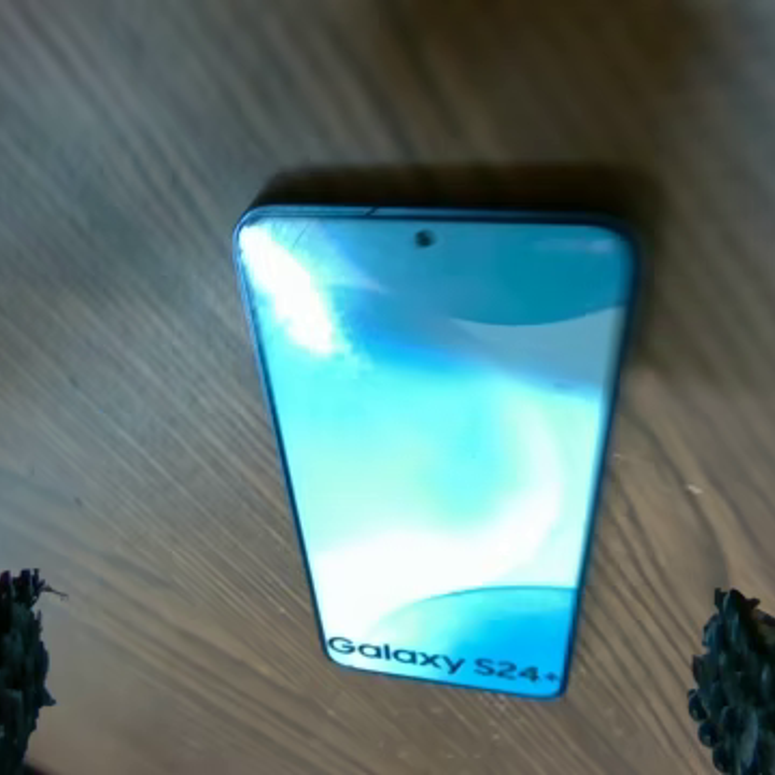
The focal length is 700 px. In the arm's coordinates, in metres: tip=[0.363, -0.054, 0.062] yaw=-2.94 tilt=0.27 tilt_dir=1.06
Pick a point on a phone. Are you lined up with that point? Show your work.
Phone: pixel (438, 315)
Going straight down, the gripper lands at: (430, 369)
Gap right in the picture ≈ 0.001 m
Gap up in the picture ≈ 0.014 m
Picture right, in the arm's axes = (cos(yaw), sin(yaw)) = (cos(-2.94), sin(-2.94)) = (-0.980, -0.200)
Picture up, in the arm's axes = (-sin(yaw), cos(yaw)) = (0.200, -0.980)
Move = gap right * picture right + gap up * picture up = 0.001 * (-0.980, -0.200) + 0.014 * (0.200, -0.980) = (0.002, -0.014) m
New position = tip + move = (0.363, -0.054) + (0.002, -0.014) = (0.365, -0.068) m
Distance to move = sqrt(0.002^2 + (-0.014)^2) = 0.014 m
Lined up (within 0.02 m)? 0.014 < 0.02, so yes
